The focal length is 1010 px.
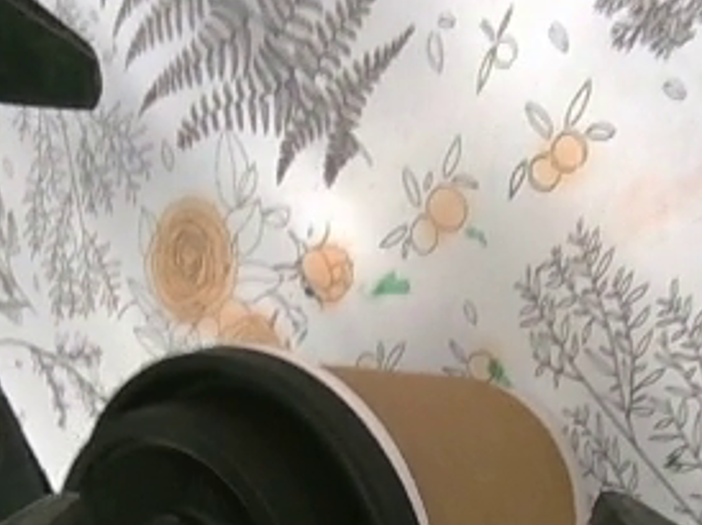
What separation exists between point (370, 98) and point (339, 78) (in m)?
0.013

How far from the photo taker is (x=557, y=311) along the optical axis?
0.251 meters

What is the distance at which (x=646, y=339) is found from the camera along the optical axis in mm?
236

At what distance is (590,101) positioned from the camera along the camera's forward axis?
0.812 feet

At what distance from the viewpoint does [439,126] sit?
27.3cm

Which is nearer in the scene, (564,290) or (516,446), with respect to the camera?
(516,446)

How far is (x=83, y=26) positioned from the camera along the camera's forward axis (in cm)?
36.6

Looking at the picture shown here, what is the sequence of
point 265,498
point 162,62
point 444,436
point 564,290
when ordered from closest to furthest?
point 265,498 < point 444,436 < point 564,290 < point 162,62

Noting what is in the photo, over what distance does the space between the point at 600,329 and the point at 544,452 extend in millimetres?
33

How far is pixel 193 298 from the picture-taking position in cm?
32.9

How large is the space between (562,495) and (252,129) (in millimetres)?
147

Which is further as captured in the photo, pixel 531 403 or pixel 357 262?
pixel 357 262

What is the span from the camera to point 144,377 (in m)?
0.193

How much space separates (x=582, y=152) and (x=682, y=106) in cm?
2.6

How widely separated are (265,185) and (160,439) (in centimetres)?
14.7

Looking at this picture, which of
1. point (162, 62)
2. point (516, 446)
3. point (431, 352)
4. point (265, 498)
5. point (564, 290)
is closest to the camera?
point (265, 498)

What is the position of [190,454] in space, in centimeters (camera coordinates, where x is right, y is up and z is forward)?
(-2.7, -3.3, 17.0)

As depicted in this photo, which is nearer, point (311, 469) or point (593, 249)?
point (311, 469)

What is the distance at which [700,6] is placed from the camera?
0.761ft

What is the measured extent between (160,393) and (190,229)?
0.476 feet

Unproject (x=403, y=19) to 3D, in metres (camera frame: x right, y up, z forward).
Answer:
(0.014, 0.065, 0.281)

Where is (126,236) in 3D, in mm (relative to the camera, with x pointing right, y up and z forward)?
(-77, 8, 350)

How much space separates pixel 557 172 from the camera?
0.252m
